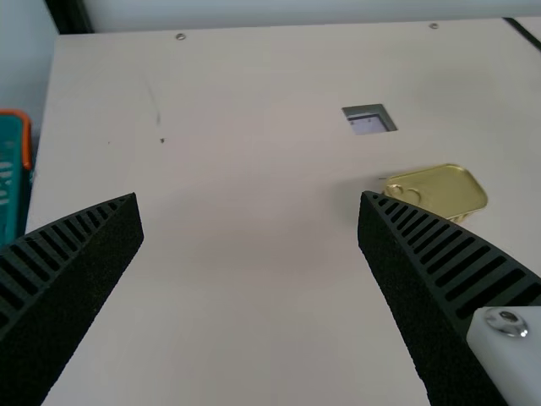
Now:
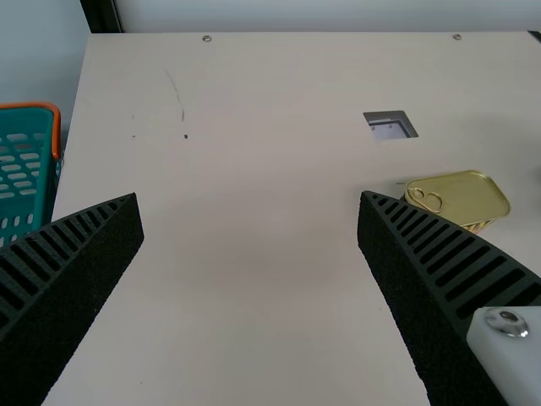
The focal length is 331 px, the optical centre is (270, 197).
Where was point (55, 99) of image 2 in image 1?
[26, 103]
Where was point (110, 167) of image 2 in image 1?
[84, 175]
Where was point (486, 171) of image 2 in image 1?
[463, 164]
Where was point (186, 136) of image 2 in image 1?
[163, 139]
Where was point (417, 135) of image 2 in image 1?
[396, 129]
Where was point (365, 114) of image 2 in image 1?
[344, 109]
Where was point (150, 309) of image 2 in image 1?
[132, 321]
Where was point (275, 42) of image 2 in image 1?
[252, 38]
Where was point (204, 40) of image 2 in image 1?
[177, 38]
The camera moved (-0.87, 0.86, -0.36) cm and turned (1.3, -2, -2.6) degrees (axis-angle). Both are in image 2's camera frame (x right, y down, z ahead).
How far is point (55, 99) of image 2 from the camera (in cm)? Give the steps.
Same point in image 1: (26, 103)
Lens distortion: small
Without the rotation = (26, 103) rotated by (-1.3, 2, 2.6) degrees = (49, 103)
Parallax in x = 49 - 55 = -6 px, too small to triangulate
Depth by eye ~ 58.9 cm
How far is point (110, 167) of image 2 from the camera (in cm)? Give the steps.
Same point in image 1: (84, 175)
Lens distortion: small
Without the rotation = (84, 175) rotated by (-1.3, 2, 2.6) degrees = (100, 175)
Parallax in x = 100 - 110 = -10 px
Pixels from centre = 100 - 270 = -170 px
Depth = (focal length * move right - pixels from centre * move ahead) / parallax = (331 * (-0.87) - (-170) * (-0.36)) / (-10) = (-287.97 - 61.2) / (-10) = -349.17 / (-10) = 34.9 cm
